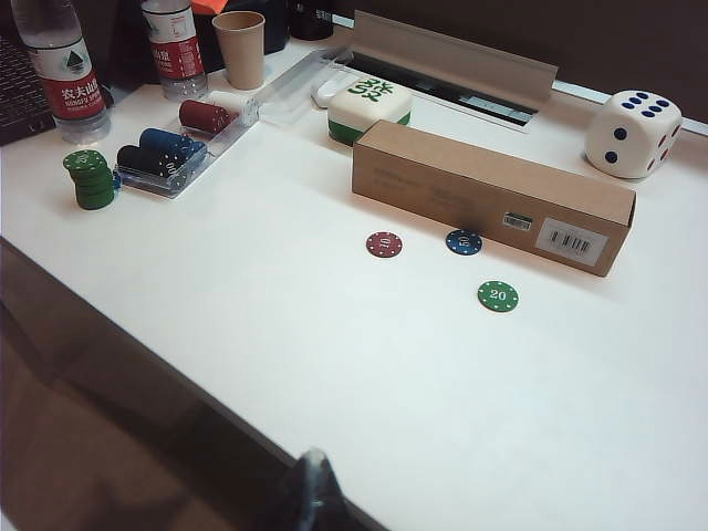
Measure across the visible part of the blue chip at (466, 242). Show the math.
Physical size ≈ 3.8 cm
Opposite edges: (446, 242), (481, 242)
Size in the image = 481 - 446 = 35 px
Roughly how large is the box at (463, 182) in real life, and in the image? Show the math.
Physical size ≈ 29.0 cm
Opposite edges: (354, 147), (625, 236)
Size in the image = sqrt((625 - 354)^2 + (236 - 147)^2) = 285 px
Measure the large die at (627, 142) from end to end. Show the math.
Physical size ≈ 10.6 cm
Opposite edges: (612, 174), (652, 94)
Size in the image = sqrt((652 - 612)^2 + (174 - 94)^2) = 89 px
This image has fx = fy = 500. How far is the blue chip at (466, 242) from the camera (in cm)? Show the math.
Distance from the camera = focal length * physical size / size in the image = 500 * 3.8 / 35 = 54.3 cm
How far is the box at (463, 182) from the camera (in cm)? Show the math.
Distance from the camera = focal length * physical size / size in the image = 500 * 29.0 / 285 = 50.9 cm
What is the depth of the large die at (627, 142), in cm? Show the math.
Distance from the camera = focal length * physical size / size in the image = 500 * 10.6 / 89 = 59.6 cm
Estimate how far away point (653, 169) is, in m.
0.64
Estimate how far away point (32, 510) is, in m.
0.98
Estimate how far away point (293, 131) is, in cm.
69.8
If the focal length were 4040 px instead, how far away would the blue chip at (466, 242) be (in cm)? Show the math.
Distance from the camera = focal length * physical size / size in the image = 4040 * 3.8 / 35 = 438.6 cm
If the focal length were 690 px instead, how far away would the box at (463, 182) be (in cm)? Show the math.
Distance from the camera = focal length * physical size / size in the image = 690 * 29.0 / 285 = 70.2 cm
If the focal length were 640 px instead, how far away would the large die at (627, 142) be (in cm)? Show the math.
Distance from the camera = focal length * physical size / size in the image = 640 * 10.6 / 89 = 76.2 cm
